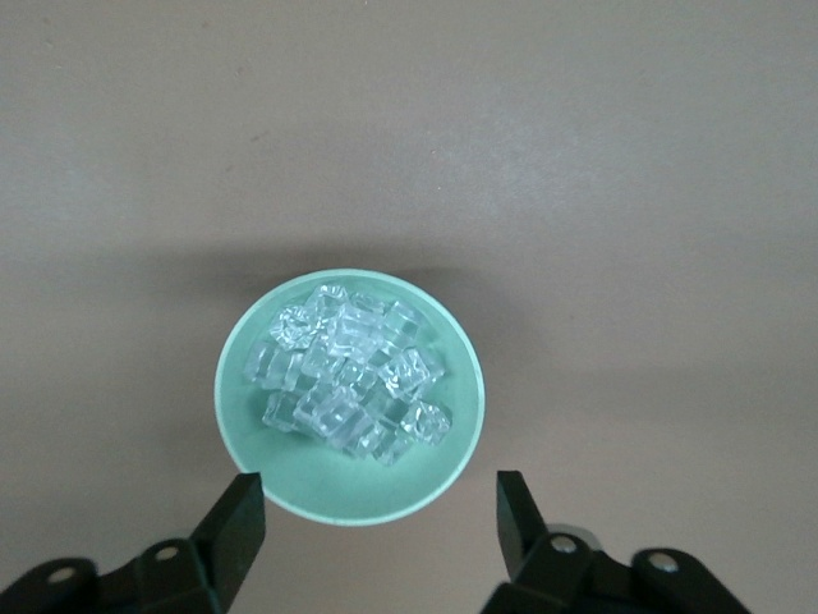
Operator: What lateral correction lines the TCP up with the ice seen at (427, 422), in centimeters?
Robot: 2.1 centimeters right.
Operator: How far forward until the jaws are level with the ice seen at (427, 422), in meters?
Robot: About 0.113 meters.
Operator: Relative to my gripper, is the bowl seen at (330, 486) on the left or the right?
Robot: Left.
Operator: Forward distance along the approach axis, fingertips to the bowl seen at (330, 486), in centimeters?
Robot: About 11.3 centimeters.
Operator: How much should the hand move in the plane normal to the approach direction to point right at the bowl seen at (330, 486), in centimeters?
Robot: 3.5 centimeters left, 5.5 centimeters down.
